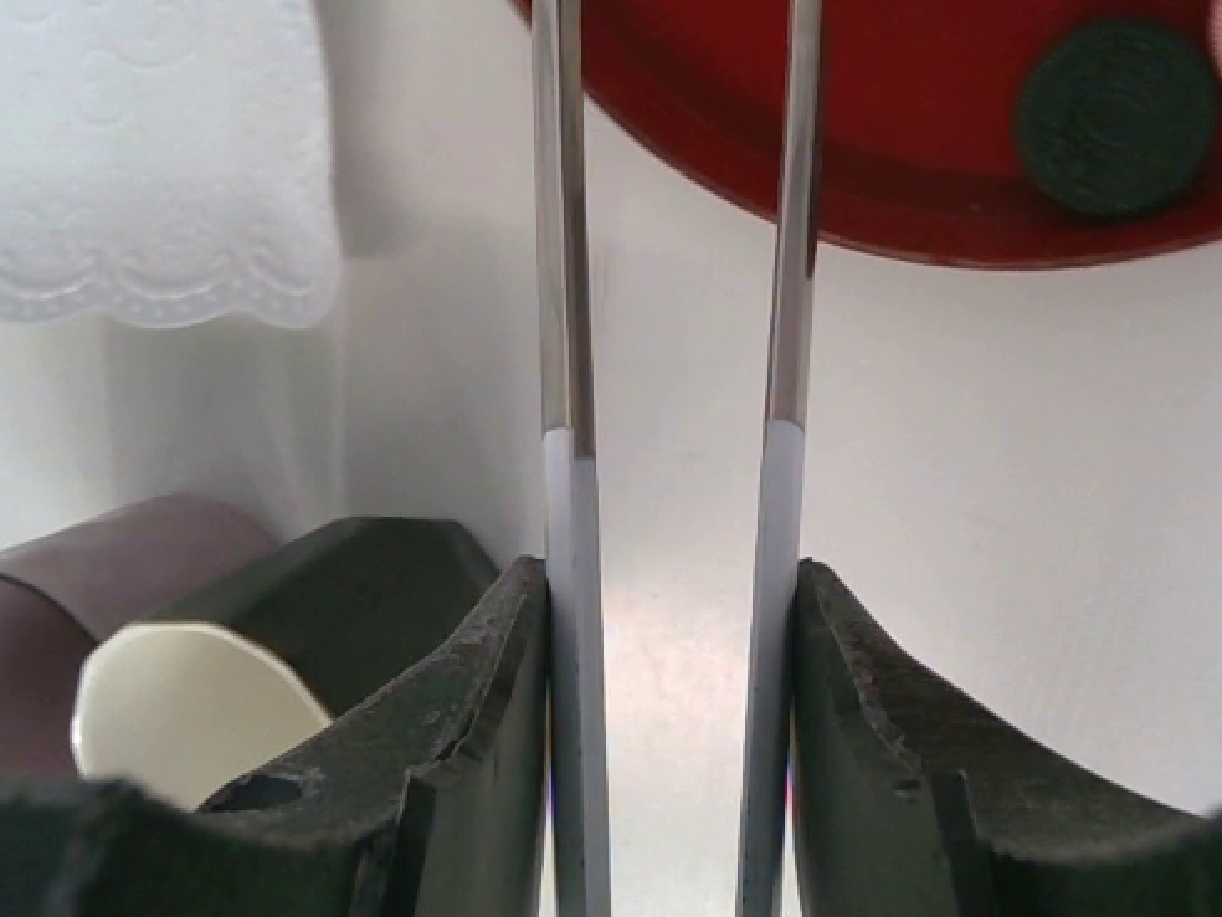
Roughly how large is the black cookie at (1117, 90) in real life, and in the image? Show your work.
Actual size ≈ 4.7 cm
Endpoints: (1117, 18), (1117, 222)
Size in the image = 222 − 18 = 204 px
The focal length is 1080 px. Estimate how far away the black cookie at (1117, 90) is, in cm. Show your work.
Distance = focal length × actual size ÷ size in the image = 1080 × 4.7 ÷ 204 = 24.9 cm
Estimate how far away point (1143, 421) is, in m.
0.284
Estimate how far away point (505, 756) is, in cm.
9.3
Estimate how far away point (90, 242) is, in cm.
35.1
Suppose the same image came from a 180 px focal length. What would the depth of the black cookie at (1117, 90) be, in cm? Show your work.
Distance = focal length × actual size ÷ size in the image = 180 × 4.7 ÷ 204 = 4.1 cm
